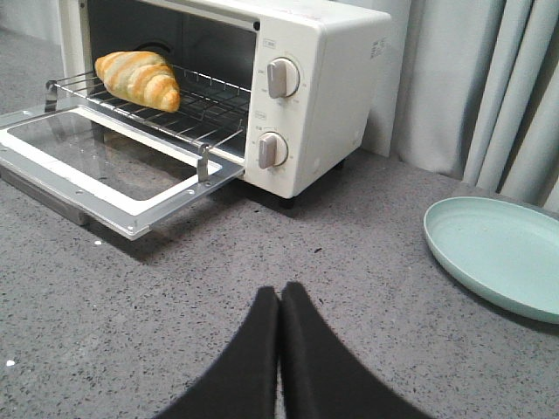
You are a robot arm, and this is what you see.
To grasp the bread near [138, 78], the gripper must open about 0.060 meters.
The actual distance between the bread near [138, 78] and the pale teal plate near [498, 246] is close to 0.444 meters.
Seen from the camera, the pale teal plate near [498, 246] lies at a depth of 0.481 meters.
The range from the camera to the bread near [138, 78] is 0.481 meters.
